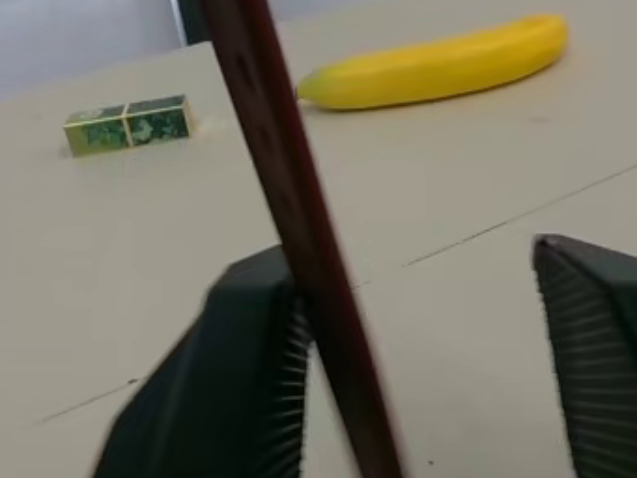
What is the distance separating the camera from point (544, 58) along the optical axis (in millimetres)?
462

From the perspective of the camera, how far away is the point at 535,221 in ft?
1.08

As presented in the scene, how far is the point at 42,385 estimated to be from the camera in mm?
293

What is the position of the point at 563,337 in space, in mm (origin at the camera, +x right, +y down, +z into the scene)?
(30, 12, 90)

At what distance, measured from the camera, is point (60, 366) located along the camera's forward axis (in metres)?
0.30

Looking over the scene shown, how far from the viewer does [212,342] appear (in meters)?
0.07

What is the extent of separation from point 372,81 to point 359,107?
0.02 meters

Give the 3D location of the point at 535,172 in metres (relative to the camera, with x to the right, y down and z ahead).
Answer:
(0.109, -0.034, 0.367)

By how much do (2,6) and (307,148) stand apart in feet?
2.46

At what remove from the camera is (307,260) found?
0.08 metres

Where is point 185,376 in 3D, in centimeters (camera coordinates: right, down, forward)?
(-1.2, 1.2, 6.9)

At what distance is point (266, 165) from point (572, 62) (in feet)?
1.55

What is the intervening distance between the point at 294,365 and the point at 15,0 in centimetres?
75.0

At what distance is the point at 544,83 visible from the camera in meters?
0.47

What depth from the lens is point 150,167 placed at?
1.501ft

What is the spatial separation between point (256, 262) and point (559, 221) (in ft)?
0.87

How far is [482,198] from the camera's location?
1.159 feet
